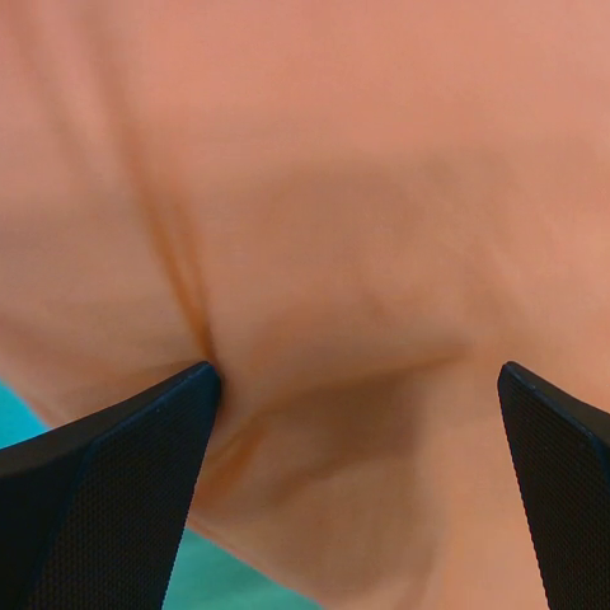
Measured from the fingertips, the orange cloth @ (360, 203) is 2 in away.
